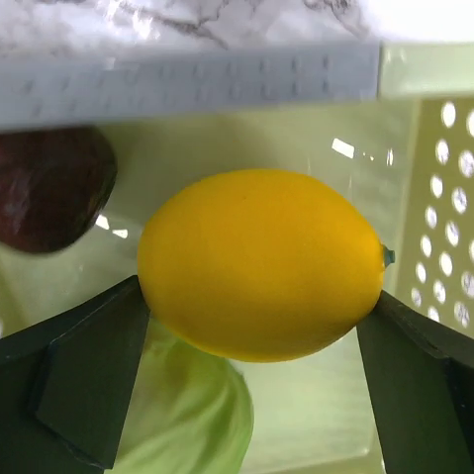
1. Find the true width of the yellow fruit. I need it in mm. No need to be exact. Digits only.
77
